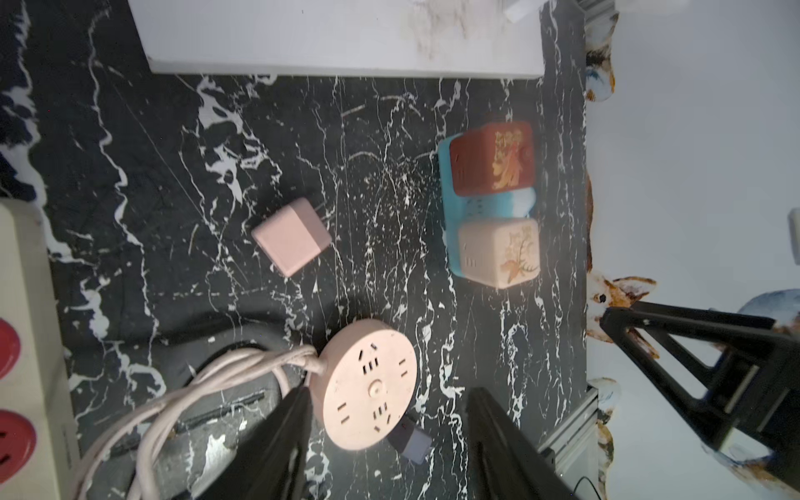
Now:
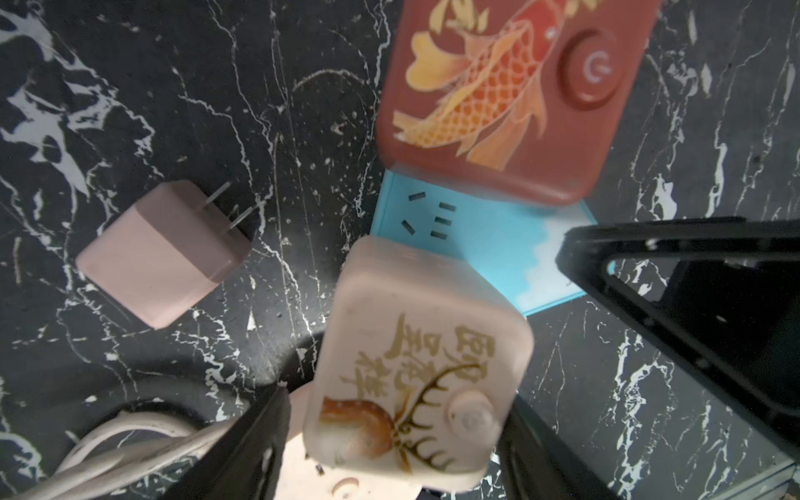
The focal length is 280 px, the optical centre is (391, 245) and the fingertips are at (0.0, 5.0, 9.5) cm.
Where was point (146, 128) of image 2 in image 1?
[278, 170]
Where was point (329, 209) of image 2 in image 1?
[360, 221]
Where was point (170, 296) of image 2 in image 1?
[299, 256]
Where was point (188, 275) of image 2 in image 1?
[310, 246]
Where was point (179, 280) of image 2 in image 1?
[305, 248]
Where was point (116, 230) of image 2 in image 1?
[277, 217]
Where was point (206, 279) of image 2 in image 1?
[318, 248]
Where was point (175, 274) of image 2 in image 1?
[304, 244]
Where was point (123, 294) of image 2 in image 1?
[277, 254]
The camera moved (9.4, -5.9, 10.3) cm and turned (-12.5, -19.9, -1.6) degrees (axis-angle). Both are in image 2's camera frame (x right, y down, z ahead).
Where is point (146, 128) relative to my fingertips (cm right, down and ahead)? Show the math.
Same point in image 1: (278, 170)
Lens distortion: small
With the camera's turn undone = (278, 170) rotated by (12.5, 19.9, 1.6) degrees = (379, 106)
Parallax in x = 379 - 146 = 233 px
Pixels from centre = 379 - 391 = -12 px
Depth = (focal length * move right - pixels from centre * move ahead) / parallax = (280 * 9.4 - (-12) * 10.3) / 233 = (2632 - (-123.6)) / 233 = 2755.6 / 233 = 11.8 cm
Right of the camera: about -10.3 cm
Down from the camera: about -4.6 cm
From the fingertips = (right, down, depth) - fingertips = (-10.3, -4.6, 11.8) - (0.0, 5.0, 9.5) = (-10.3, -9.6, 2.3) cm
Would closing now pinch that exact spot? no
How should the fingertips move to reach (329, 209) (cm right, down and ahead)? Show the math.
Same point in image 1: (360, 221)
Lens distortion: small
With the camera's turn undone = (360, 221) rotated by (12.5, 19.9, 1.6) degrees = (462, 156)
Parallax in x = 462 - 329 = 133 px
Pixels from centre = 462 - 391 = 71 px
Depth = (focal length * move right - pixels from centre * move ahead) / parallax = (280 * 9.4 - 71 * 10.3) / 133 = (2632 - 731.3) / 133 = 1900.7 / 133 = 14.3 cm
Right of the camera = (x - centre x) * depth / focal length = (329 - 391) * 14.3 / 280 = -3.2 cm
Down from the camera = (y - centre y) * depth / focal length = (209 - 245) * 14.3 / 280 = -1.8 cm
From the fingertips = (right, down, depth) - fingertips = (-3.2, -1.8, 14.3) - (0.0, 5.0, 9.5) = (-3.2, -6.8, 4.8) cm
Would closing now pinch that exact spot? no
